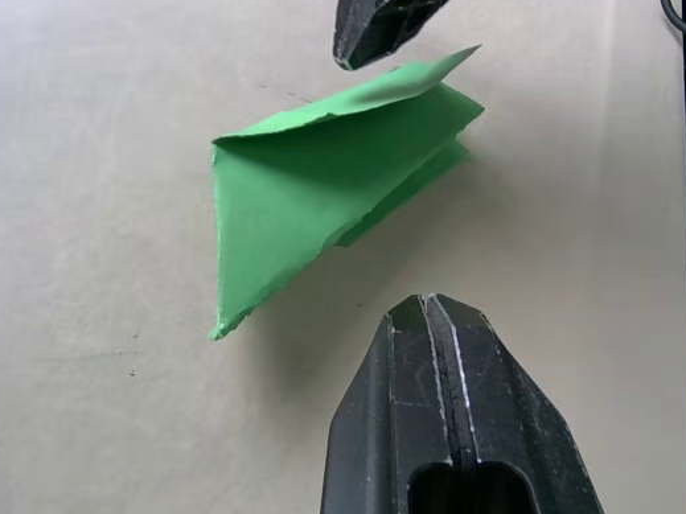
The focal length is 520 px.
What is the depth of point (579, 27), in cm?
28.8
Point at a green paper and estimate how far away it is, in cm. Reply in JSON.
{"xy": [313, 175], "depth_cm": 16.6}
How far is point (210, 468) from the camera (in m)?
0.14
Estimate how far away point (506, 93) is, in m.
0.24
